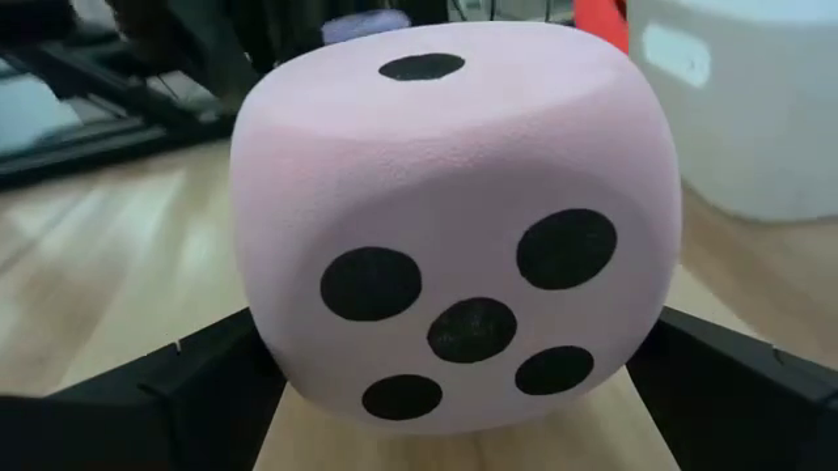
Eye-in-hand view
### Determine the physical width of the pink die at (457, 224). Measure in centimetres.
7.2 centimetres

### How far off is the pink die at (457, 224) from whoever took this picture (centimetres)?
6.1 centimetres

